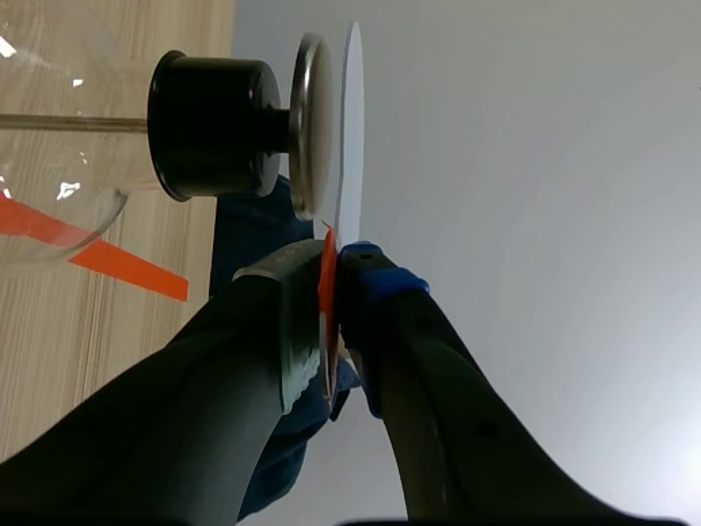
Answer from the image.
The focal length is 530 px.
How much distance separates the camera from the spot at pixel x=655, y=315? Estimated at 42.8 in.
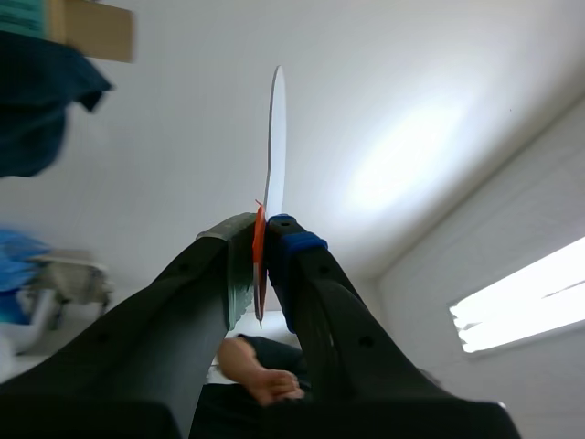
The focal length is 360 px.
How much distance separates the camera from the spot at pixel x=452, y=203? Estimated at 69.9 in.
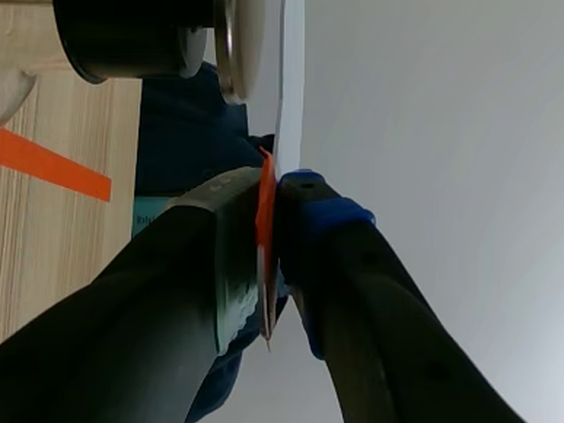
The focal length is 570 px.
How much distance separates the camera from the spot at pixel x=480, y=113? Estimated at 38.3 in.
